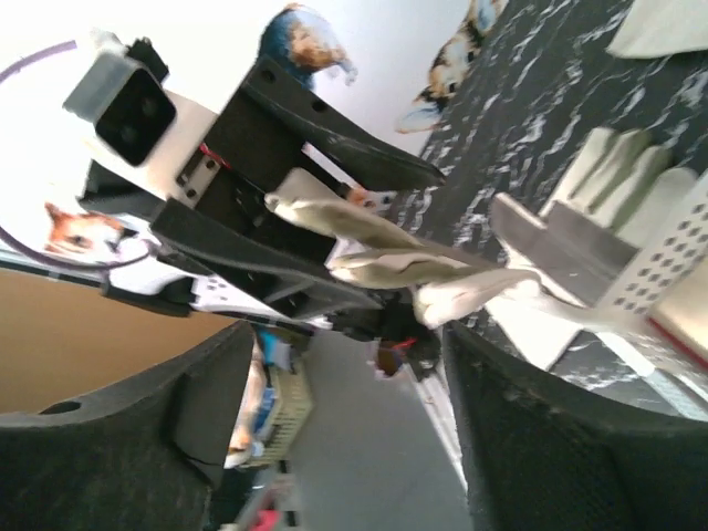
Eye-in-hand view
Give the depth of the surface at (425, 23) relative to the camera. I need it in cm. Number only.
75.6
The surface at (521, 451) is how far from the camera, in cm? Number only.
8.1
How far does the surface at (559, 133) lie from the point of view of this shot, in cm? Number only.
54.7
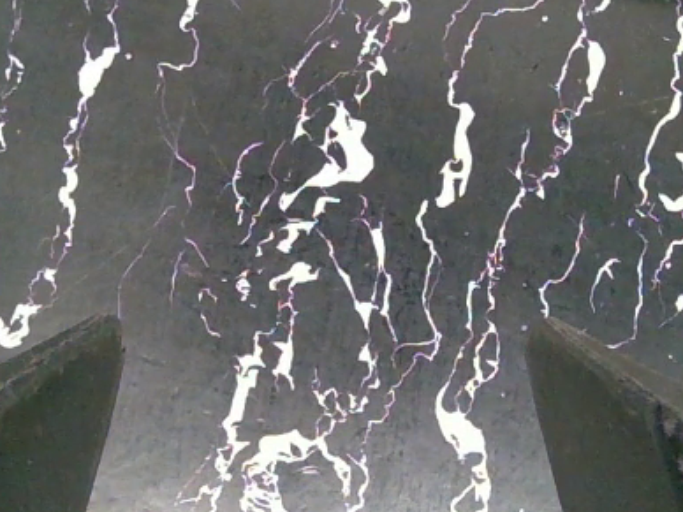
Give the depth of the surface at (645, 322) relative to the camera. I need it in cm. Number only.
32.6
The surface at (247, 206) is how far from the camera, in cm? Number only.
32.1
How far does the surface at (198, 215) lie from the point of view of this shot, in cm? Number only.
31.9
